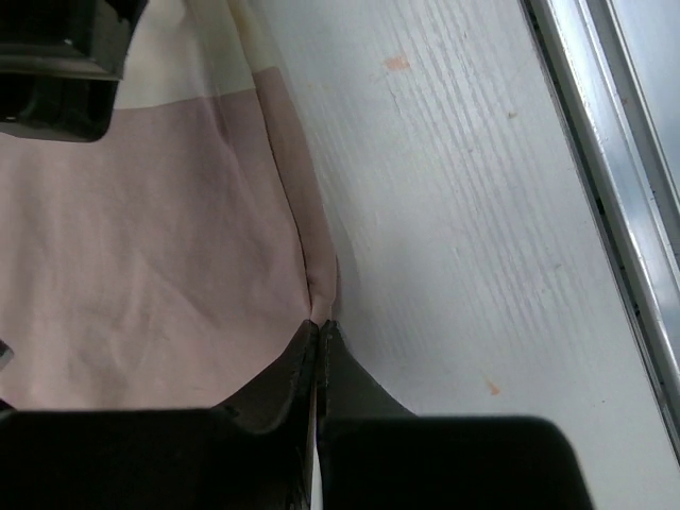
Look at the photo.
Camera distance of the point at (465, 284)? Measure in cm. Roughly is fine. Leave out the unit.

16

What's the z-distance of the point at (451, 26) from the camera? Measure in cm. Roughly is fine. Leave out the unit.

15

Estimate the distance from the camera to the point at (322, 339). Measure in cm. Roughly is fine. Leave out the unit.

12

Not the pixel distance, the real one: how far is the point at (528, 130) from the point at (322, 339)? Measure in cm. Roughly is fine. Leave out the unit.

11

How far is the point at (388, 277) from me, looking through this camera? Measure in cm. Roughly is fine. Leave out the unit.

16

How far do you reckon the point at (138, 60) is from the point at (422, 256)? Measure in cm. Roughly is fine. Leave out the unit.

14

